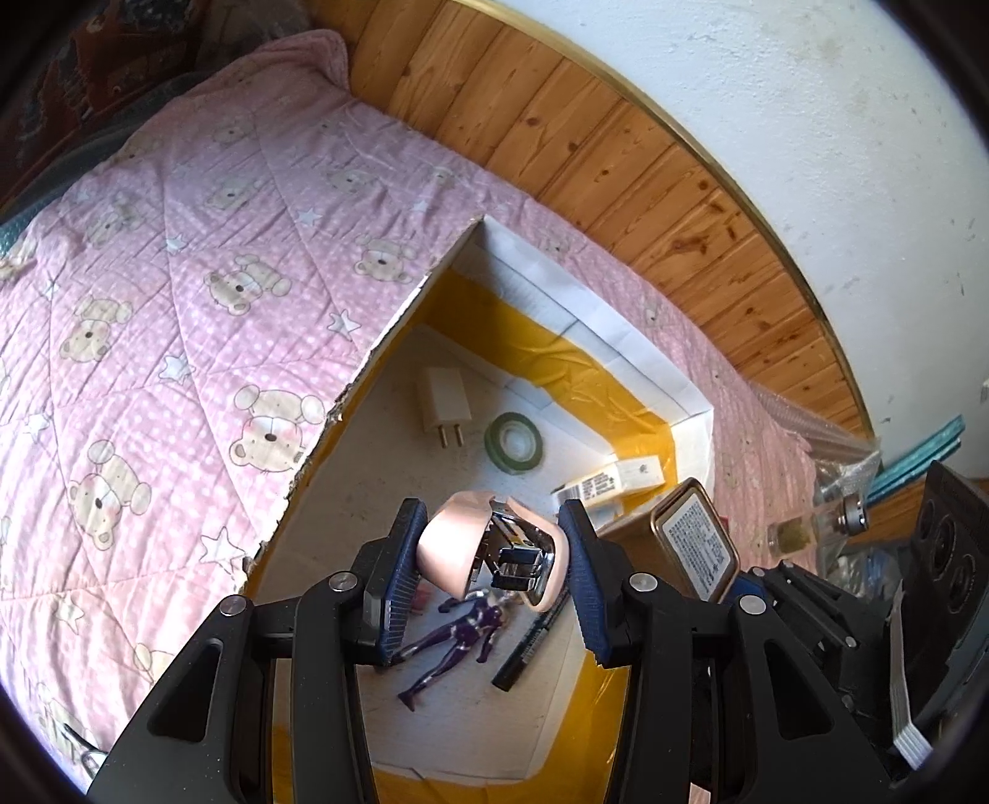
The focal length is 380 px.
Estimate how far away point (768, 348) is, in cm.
58.1
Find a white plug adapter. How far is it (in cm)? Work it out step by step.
Pixel: (445, 405)
Endpoints: (438, 366), (450, 439)
Size in the image = √((450 − 438)² + (439 − 366)²) = 74 px
True size ≈ 5.2 cm
Depth = focal length × true size / size in the image = 380 × 5.2 / 74 = 26.7 cm
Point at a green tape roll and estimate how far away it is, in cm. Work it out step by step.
Pixel: (515, 444)
Endpoints: (499, 416), (527, 470)
Size in the image = √((527 − 499)² + (470 − 416)²) = 61 px
True size ≈ 4.7 cm
Depth = focal length × true size / size in the image = 380 × 4.7 / 61 = 29.3 cm
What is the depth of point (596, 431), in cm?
32.4
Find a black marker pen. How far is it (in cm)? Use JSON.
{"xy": [536, 644], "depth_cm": 22.4}
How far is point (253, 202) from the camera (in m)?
0.263
